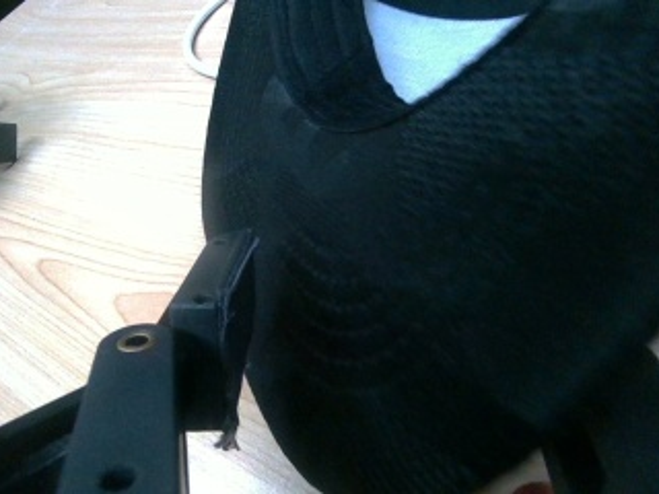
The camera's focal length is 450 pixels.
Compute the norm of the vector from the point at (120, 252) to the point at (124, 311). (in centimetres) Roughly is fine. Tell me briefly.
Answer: Straight line: 3cm.
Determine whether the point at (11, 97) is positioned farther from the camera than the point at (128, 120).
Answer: Yes.
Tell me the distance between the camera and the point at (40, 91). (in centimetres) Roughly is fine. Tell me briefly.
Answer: The camera is 31cm from the point at (40, 91).
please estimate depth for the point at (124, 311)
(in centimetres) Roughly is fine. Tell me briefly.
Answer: I'd say 17cm.
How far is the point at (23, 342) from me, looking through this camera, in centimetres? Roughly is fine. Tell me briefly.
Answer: The point at (23, 342) sits about 17cm away.
